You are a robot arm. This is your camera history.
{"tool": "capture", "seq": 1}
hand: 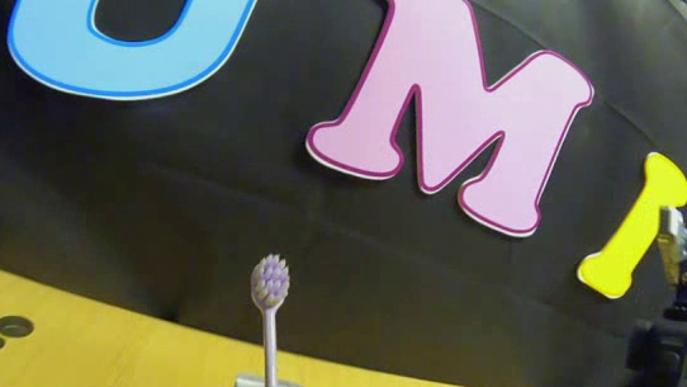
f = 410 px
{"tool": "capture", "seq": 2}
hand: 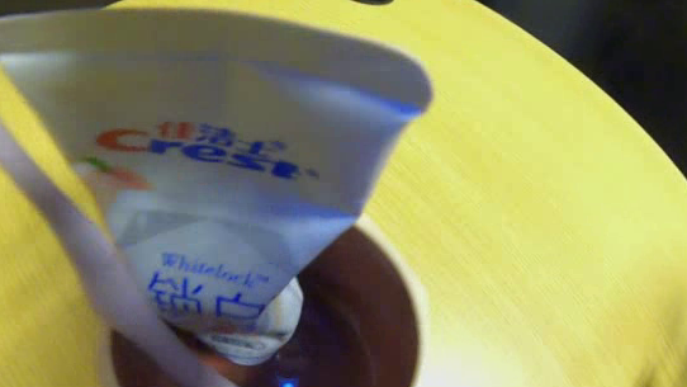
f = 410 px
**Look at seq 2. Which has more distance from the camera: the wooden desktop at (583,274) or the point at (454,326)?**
The wooden desktop at (583,274)

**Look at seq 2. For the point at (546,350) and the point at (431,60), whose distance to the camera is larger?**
The point at (431,60)

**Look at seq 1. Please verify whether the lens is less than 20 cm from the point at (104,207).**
No

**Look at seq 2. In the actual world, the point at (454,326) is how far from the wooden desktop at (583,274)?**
12.4 cm

